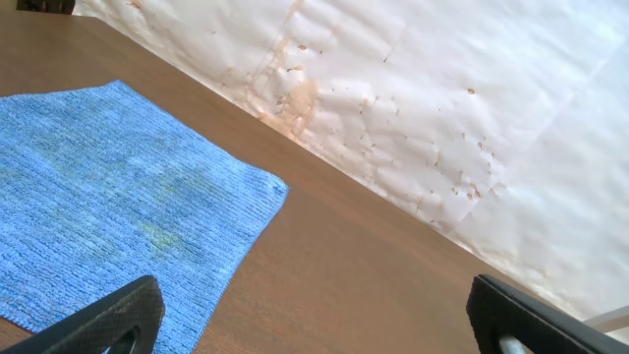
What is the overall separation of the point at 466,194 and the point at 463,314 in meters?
0.238

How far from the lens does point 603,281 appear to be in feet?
2.058

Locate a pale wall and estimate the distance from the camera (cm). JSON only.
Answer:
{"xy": [443, 128], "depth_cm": 57.6}

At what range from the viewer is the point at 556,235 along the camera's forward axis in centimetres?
61.1

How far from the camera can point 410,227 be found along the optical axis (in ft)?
1.956

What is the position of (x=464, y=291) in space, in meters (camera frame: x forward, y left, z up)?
(0.513, -0.254, -0.184)

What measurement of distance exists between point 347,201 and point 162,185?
30.7 cm

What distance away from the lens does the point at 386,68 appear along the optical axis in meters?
0.558

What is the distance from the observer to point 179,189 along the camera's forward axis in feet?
1.180

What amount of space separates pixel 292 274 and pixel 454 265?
355 mm

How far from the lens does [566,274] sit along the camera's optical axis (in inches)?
25.00

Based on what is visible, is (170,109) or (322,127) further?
(322,127)

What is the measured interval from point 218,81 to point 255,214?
0.342 meters

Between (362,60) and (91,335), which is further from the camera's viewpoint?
(362,60)

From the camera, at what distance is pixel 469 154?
1.917 feet

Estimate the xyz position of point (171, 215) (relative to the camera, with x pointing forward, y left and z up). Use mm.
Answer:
(324, 139, -38)

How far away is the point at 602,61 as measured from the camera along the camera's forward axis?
50.3cm

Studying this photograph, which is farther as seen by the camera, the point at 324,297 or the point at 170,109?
the point at 170,109
